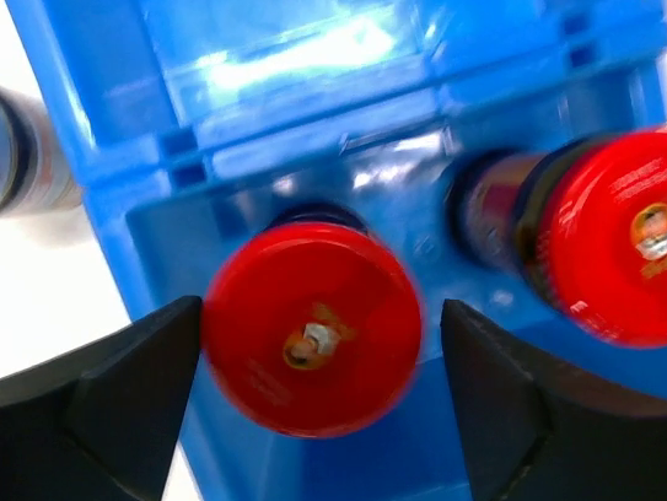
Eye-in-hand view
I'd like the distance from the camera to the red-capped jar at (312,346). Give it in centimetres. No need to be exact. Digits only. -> 14
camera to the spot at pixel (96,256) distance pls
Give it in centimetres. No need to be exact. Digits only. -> 27
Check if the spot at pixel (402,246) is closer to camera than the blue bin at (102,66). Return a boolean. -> false
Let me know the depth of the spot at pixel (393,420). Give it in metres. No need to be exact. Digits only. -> 0.23
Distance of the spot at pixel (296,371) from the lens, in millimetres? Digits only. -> 138
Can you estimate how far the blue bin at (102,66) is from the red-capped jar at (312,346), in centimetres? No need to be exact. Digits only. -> 13
